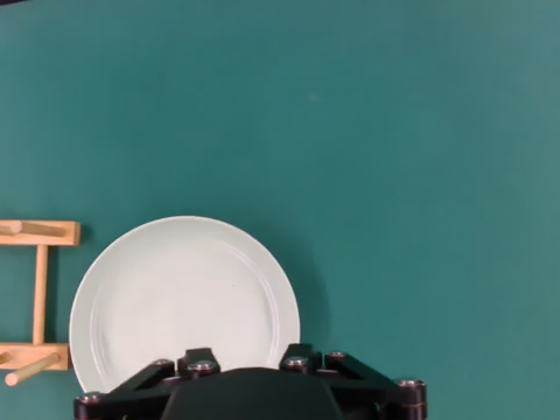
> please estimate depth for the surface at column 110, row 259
Maybe 0.458 metres.
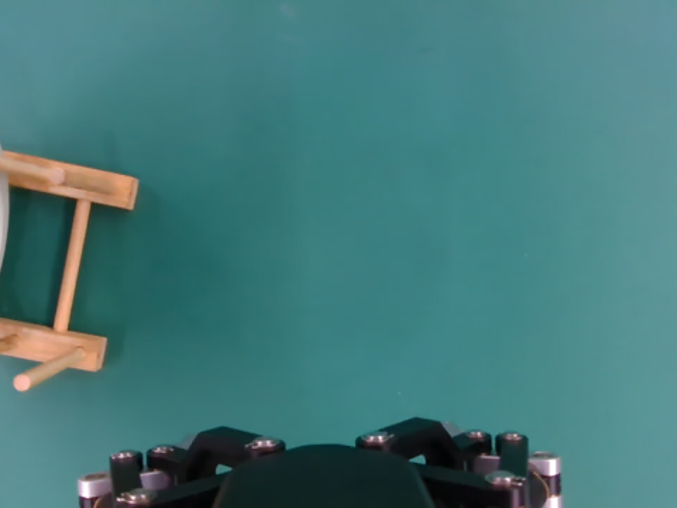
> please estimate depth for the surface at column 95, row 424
Maybe 0.443 metres.
